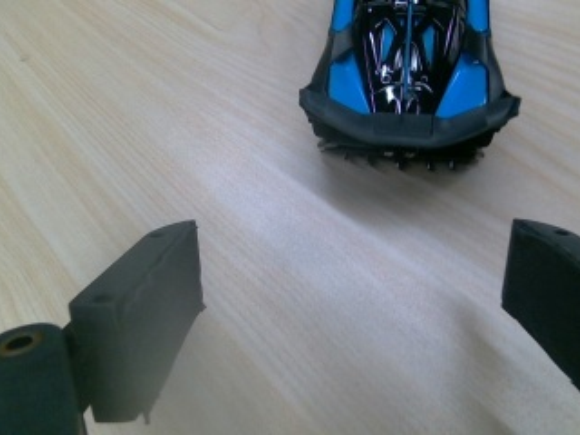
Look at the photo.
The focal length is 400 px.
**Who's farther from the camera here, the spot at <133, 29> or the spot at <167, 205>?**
the spot at <133, 29>

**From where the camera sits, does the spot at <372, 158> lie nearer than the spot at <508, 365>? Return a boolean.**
false

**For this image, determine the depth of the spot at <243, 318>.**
approximately 13.1 centimeters

